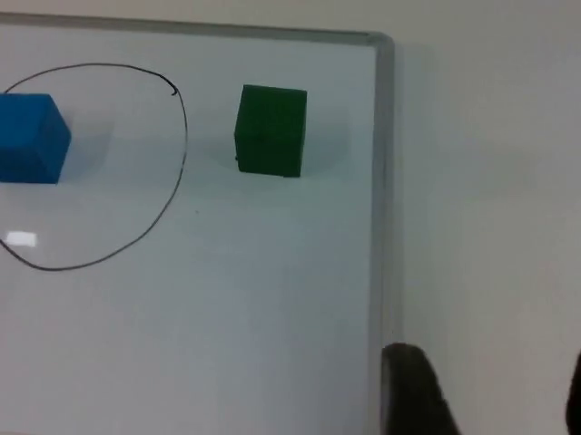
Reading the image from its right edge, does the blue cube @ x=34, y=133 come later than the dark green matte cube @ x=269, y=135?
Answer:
Yes.
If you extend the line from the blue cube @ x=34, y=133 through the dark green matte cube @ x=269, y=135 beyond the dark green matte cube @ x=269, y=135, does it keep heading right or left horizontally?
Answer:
Right.
